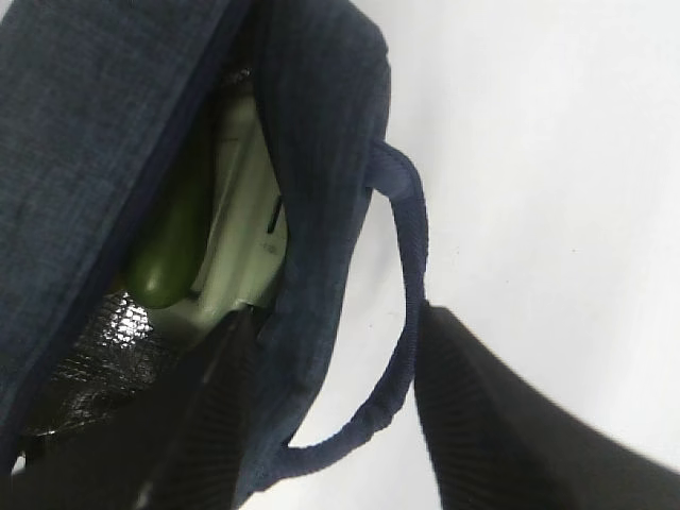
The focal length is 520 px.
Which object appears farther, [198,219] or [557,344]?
[557,344]

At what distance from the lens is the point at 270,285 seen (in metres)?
0.232

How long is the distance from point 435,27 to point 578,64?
4.66 inches

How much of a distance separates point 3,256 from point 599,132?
0.402 meters

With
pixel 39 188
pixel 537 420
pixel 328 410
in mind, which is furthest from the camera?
pixel 328 410

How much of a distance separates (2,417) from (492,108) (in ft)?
1.134

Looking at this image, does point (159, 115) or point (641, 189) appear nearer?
point (159, 115)

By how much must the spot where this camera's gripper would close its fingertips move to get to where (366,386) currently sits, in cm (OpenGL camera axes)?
(1.8, -8.1, -24.6)

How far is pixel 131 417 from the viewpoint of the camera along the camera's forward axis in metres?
0.078

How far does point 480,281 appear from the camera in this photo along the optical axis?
386mm

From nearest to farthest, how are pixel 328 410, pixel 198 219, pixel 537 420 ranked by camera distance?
1. pixel 537 420
2. pixel 198 219
3. pixel 328 410

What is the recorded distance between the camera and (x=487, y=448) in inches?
2.97

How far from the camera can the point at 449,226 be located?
1.246 feet

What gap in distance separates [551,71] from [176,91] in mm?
333

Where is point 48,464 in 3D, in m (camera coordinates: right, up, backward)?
(-0.035, -0.028, -0.063)

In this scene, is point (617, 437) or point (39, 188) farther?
point (617, 437)

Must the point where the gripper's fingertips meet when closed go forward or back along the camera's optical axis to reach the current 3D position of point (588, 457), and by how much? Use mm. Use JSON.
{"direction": "back", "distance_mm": 55}

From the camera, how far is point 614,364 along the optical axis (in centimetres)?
41.1

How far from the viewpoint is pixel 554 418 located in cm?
7.7

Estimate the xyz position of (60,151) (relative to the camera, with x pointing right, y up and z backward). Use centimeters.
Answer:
(-7.4, 2.2, -13.7)

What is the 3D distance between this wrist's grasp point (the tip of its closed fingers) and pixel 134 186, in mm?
73

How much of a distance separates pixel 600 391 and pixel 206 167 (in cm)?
34.6

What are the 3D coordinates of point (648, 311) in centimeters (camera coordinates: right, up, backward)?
(24.3, -6.1, -41.7)

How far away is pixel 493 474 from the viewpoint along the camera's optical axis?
7.2 centimetres

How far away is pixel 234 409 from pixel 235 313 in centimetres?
2.1

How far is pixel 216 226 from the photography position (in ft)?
0.793

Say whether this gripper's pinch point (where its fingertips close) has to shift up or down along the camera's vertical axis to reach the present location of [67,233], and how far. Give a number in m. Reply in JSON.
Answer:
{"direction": "up", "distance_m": 0.026}
